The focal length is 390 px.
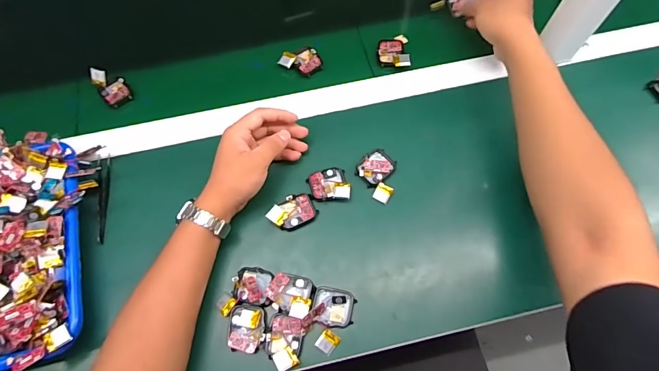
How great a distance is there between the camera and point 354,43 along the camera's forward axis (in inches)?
22.01

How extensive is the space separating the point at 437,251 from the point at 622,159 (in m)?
0.281

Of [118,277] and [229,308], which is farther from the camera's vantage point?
[118,277]

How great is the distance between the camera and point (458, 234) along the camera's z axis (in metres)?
0.464

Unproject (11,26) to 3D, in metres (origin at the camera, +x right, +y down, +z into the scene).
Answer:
(-0.869, -0.433, 1.064)

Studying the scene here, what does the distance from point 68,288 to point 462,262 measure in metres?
0.430

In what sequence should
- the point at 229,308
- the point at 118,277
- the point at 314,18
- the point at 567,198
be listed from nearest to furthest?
the point at 567,198 < the point at 229,308 < the point at 118,277 < the point at 314,18

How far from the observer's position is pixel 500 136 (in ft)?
1.628

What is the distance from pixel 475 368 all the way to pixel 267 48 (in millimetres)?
577

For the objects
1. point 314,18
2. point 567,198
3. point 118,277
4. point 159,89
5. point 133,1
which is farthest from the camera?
point 314,18

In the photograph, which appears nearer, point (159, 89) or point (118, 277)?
point (118, 277)

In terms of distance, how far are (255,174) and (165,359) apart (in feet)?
0.649

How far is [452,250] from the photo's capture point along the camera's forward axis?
45.6cm

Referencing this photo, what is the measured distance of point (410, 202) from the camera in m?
0.474

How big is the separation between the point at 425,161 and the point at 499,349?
2.724 ft

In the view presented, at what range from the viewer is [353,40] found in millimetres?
561

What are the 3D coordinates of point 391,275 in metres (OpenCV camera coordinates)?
(0.069, 0.102, 0.438)

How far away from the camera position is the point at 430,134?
507 mm

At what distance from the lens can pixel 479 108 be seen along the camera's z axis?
0.509 m

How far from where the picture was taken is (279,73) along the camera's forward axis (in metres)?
0.550

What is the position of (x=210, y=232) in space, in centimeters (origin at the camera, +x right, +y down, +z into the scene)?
(-12.5, 5.0, 41.0)

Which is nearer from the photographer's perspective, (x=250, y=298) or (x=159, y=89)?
(x=250, y=298)

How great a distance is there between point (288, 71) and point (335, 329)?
346 mm
